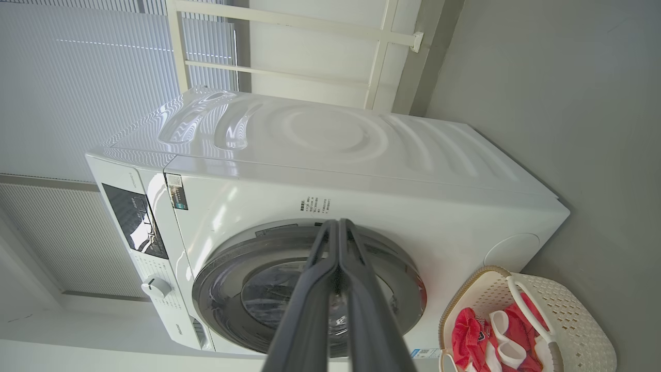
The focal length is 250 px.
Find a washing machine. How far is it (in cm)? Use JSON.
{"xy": [225, 176], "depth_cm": 40.8}
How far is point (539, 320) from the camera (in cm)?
39.1
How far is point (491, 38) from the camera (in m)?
0.741
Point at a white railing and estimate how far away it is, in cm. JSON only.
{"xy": [382, 34], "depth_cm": 109.2}
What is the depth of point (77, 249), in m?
1.884
